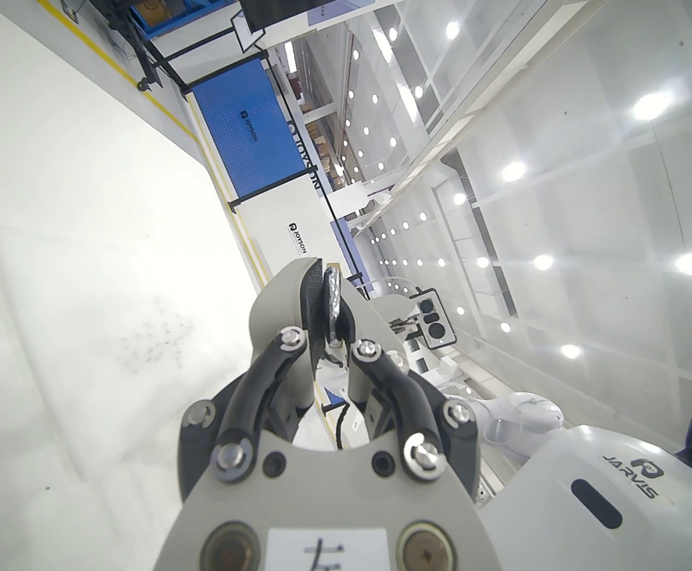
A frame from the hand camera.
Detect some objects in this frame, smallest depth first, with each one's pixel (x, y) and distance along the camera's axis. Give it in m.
blue partition panel: [246, 121]; 2.943 m
white partition panel: [288, 221]; 3.074 m

